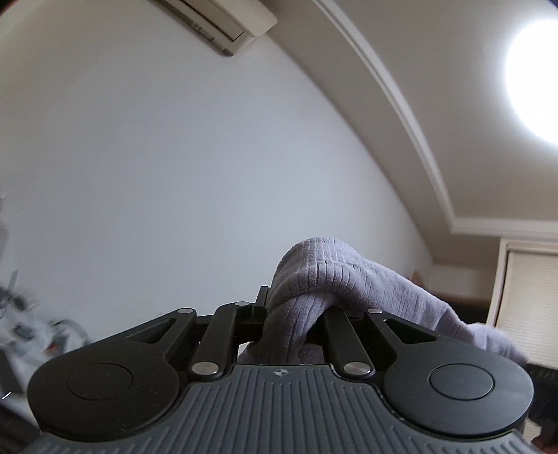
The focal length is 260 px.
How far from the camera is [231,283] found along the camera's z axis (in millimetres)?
1101

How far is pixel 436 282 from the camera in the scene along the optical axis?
2.264 metres

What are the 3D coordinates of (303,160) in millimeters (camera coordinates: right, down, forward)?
(120, -374, 1331)

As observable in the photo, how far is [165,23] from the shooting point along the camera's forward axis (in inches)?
31.99

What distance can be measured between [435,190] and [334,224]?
876 millimetres

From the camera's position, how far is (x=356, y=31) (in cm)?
105.6

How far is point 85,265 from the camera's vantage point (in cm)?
72.9

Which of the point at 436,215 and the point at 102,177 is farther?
the point at 436,215

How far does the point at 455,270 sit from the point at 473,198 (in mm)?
936

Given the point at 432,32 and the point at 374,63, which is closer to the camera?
the point at 432,32

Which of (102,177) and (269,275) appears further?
(269,275)

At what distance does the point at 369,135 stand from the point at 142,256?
1.513m

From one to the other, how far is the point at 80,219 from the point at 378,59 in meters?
1.616

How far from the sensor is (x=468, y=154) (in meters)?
1.314

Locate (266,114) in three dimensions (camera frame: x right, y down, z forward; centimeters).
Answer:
(-6.9, -57.2, 118.4)

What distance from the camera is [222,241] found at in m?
1.071

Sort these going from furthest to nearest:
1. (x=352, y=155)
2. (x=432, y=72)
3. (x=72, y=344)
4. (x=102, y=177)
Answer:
(x=352, y=155), (x=432, y=72), (x=102, y=177), (x=72, y=344)

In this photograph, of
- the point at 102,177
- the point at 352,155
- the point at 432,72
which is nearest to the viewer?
the point at 102,177

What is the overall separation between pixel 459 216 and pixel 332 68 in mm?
1549

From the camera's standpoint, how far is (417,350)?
0.208 feet

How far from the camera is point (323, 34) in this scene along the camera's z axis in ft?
3.573

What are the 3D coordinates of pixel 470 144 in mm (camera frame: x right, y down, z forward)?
(1192, -547, 1242)

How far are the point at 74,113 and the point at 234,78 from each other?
2.431 feet
